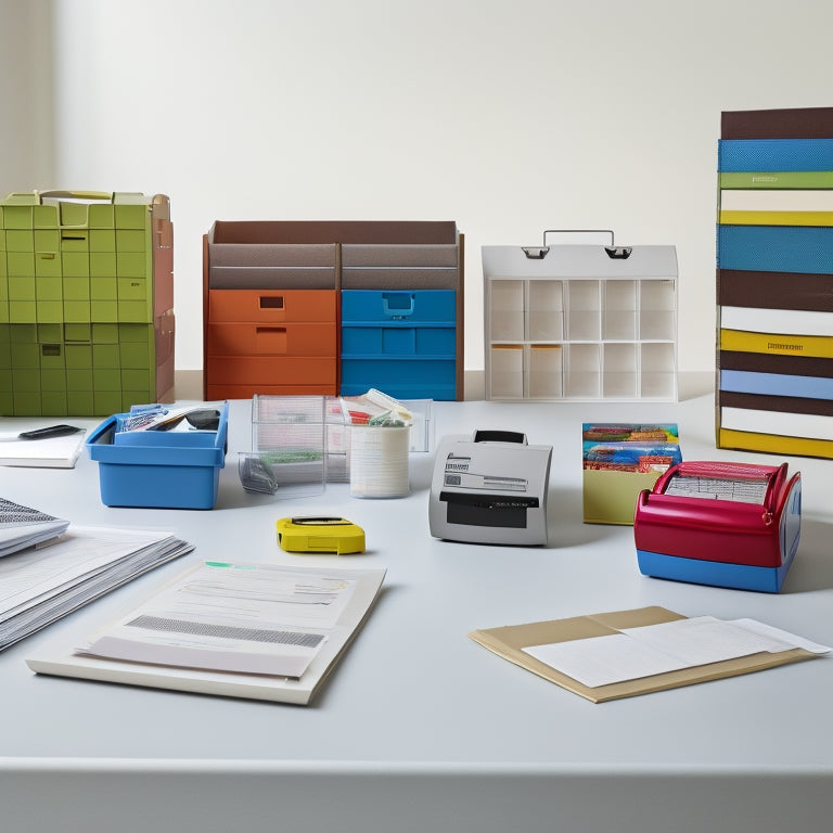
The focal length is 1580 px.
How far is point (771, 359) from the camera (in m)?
1.893
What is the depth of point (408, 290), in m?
2.456
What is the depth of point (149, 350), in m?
2.312
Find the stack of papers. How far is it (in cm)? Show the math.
Location: (231, 632)
Edge pixels: (29, 665), (371, 603)
Span in the image = sqrt((371 - 29)^2 + (665 - 603)^2) = 348 px
Actual span: about 26.4 cm
Depth = focal length * actual span / span in the image = 1580 * 26.4 / 348 = 119.9 cm
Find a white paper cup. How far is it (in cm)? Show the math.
Location: (379, 461)
Edge pixels: (377, 497), (381, 425)
Span in the image = sqrt((381 - 377)^2 + (497 - 425)^2) = 72 px
Actual span: about 7.6 cm
Depth = focal length * actual span / span in the image = 1580 * 7.6 / 72 = 166.8 cm
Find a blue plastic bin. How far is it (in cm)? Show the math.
Location: (158, 465)
Edge pixels: (90, 458), (223, 464)
Span in the image = sqrt((223 - 90)^2 + (464 - 458)^2) = 133 px
Actual span: about 13.6 cm
Depth = focal length * actual span / span in the image = 1580 * 13.6 / 133 = 161.6 cm
